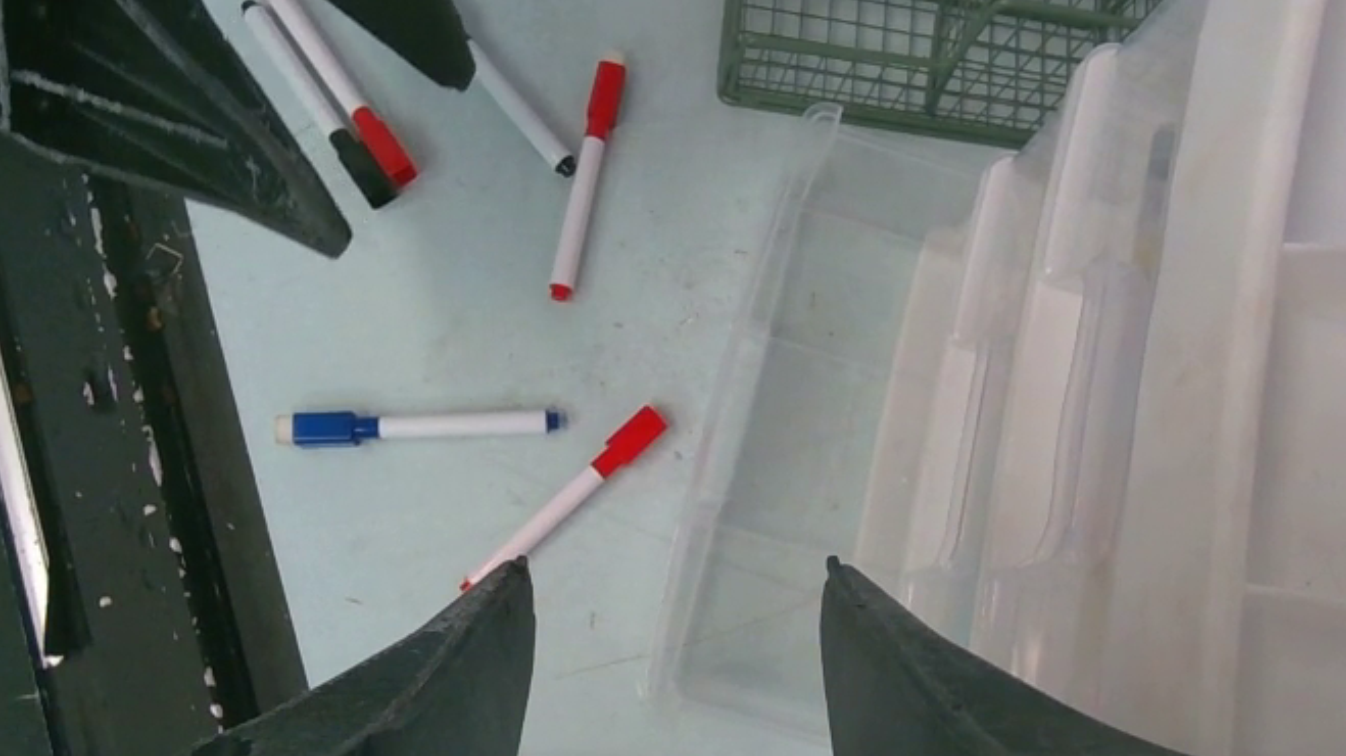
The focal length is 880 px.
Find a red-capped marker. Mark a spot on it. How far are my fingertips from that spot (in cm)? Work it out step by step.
Where the fingertips would meet: at (675, 580), depth ≈ 14.9 cm
Red-capped marker: at (609, 76), depth ≈ 37.3 cm
Ahead = object depth - fingertip depth = 37.3 - 14.9 = 22.4 cm
Right of the fingertips ≈ -3.1 cm
Down from the fingertips ≈ -18.8 cm
Straight-line distance = √(ahead² + right² + down²) = √(22.4² + (-3.1)² + (-18.8)²) = 29.4 cm
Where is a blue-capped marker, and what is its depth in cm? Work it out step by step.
Position in the image: (307, 430)
Opposite edges: (276, 429), (564, 426)
Size in pixels = √((564 - 276)² + (429 - 426)²) = 288 px
Physical size ≈ 11.3 cm
Depth = focal length · physical size / size in pixels = 880 · 11.3 / 288 = 34.5 cm
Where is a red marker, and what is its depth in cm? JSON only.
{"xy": [380, 142], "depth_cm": 36.2}
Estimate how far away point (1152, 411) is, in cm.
17.4
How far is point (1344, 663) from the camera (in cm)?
15.6
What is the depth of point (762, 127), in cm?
39.0
